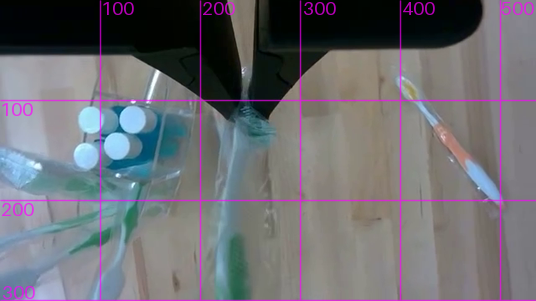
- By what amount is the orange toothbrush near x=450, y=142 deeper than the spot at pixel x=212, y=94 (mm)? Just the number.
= 213
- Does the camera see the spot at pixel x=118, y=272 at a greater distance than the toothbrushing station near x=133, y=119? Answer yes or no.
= No.
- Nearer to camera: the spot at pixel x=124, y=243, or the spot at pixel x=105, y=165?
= spot at pixel x=124, y=243
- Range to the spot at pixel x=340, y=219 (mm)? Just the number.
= 310
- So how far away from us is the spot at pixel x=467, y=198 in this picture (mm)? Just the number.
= 299
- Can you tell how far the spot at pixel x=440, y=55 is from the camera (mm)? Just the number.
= 292
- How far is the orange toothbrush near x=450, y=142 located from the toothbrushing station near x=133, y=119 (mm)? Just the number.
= 317
